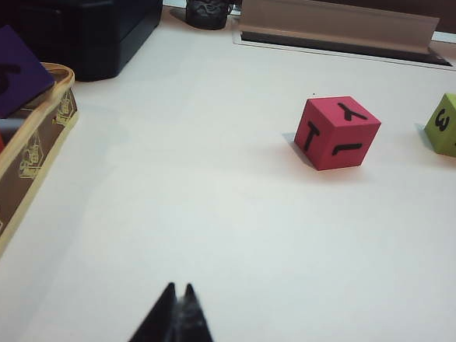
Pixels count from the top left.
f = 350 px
To put the lime green block located at (441, 126) where the red block located at (337, 130) is, should it go right or left in the photo?

left

Does pushing the gripper 21 cm ahead make its fingertips undershoot the lime green block located at (441, 126)?

yes

With a forward move of 11 cm, do the fingertips end up short of where they'd be level with the red block located at (337, 130)?

yes

